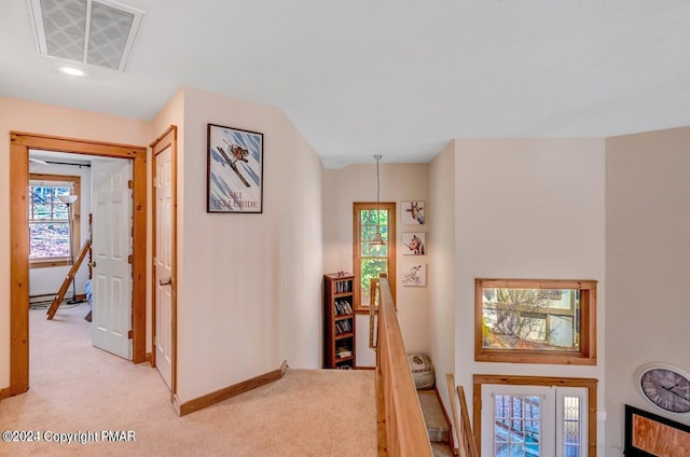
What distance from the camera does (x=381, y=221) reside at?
18.7ft

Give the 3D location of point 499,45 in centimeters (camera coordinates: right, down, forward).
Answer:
(87, -103, 179)

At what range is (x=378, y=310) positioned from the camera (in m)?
2.35

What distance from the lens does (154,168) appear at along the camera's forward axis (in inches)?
113

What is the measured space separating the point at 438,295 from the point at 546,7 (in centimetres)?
393

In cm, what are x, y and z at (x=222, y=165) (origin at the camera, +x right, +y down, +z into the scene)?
(-90, -46, 233)

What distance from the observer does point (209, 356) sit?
228 cm

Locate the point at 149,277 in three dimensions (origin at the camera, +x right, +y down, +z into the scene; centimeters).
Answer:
(-178, 45, 289)

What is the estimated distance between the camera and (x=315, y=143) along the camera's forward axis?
13.3ft

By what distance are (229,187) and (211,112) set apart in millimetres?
546

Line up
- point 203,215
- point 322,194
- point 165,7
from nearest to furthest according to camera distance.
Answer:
point 165,7
point 203,215
point 322,194

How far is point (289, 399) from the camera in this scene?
240 cm

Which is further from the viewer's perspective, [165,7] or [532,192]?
[532,192]

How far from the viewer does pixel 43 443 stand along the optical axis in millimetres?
1904

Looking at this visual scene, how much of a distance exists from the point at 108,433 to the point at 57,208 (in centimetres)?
529

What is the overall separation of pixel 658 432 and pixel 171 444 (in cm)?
478

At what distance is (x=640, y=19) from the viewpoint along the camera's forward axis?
158cm

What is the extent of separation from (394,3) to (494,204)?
9.83 ft

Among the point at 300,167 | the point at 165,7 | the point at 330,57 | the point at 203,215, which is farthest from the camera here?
the point at 300,167

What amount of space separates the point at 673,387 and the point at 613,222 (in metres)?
1.84

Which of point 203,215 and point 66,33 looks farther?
point 203,215

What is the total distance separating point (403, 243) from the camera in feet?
18.2

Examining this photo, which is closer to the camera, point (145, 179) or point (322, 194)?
point (145, 179)
